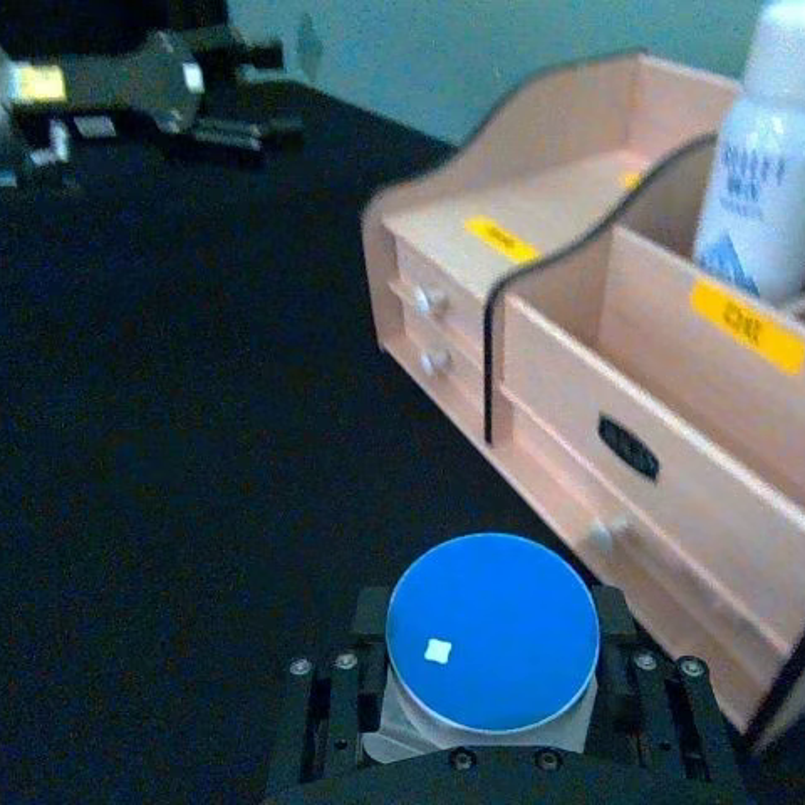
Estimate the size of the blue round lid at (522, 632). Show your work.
Real span ≈ 4.5 cm
Edges: (388, 632), (597, 632)
Span in the image = 597 - 388 = 209 px
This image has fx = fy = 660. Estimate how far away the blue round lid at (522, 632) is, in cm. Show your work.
Distance = focal length * real span / span in the image = 660 * 4.5 / 209 = 14.2 cm
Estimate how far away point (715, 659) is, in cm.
23.5
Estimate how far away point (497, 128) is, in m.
0.35
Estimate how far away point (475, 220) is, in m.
0.34
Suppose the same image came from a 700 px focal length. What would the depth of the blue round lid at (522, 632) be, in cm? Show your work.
Distance = focal length * real span / span in the image = 700 * 4.5 / 209 = 15.1 cm
